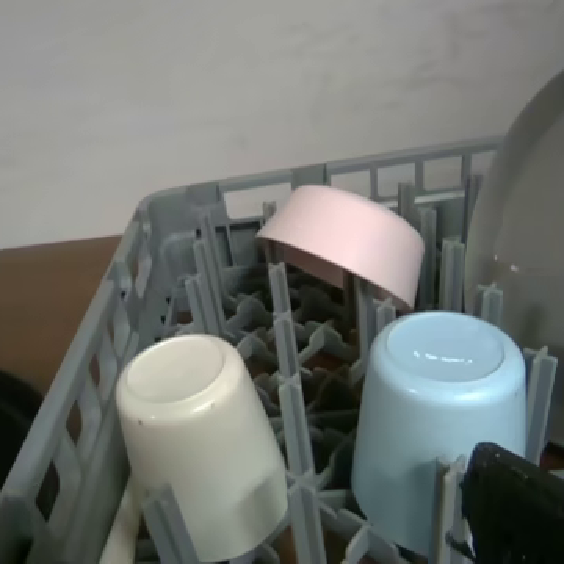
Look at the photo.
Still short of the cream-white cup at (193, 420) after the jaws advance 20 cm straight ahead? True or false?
false
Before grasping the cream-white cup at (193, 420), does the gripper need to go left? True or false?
true
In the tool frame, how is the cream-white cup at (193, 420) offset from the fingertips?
left 1.2 cm, down 6.2 cm, forward 8.8 cm
